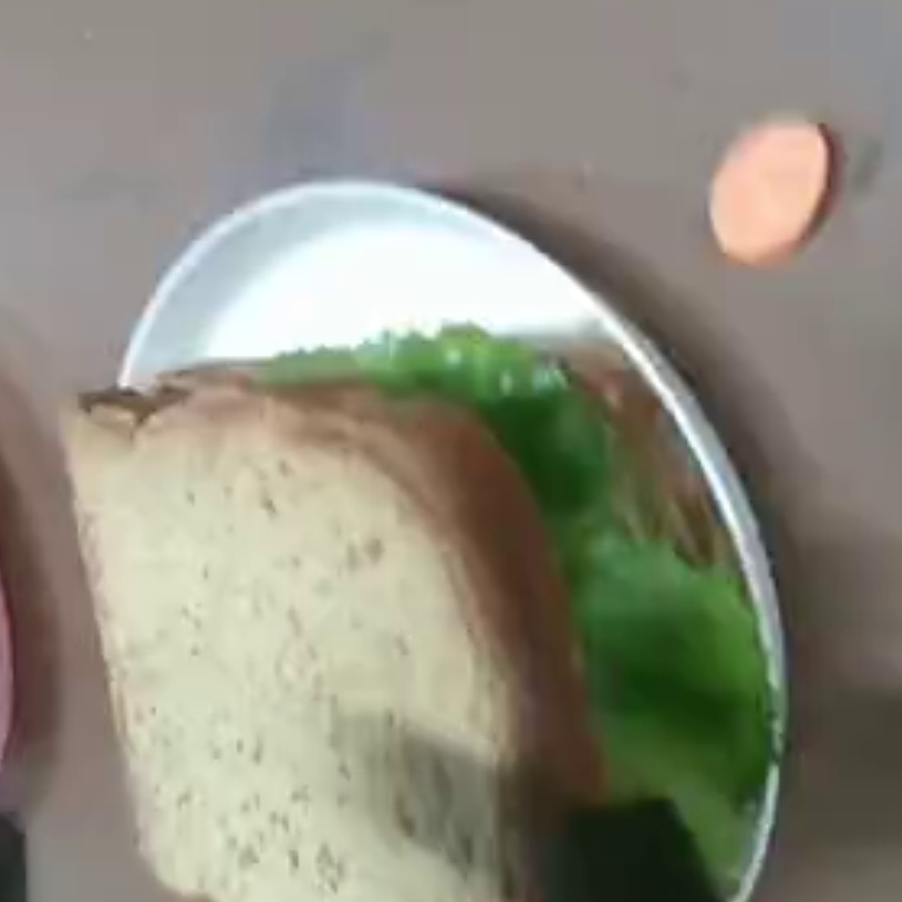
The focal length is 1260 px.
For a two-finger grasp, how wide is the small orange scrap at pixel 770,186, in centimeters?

2.1 cm

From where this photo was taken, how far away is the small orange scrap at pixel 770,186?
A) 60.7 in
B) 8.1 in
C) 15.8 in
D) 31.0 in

B)

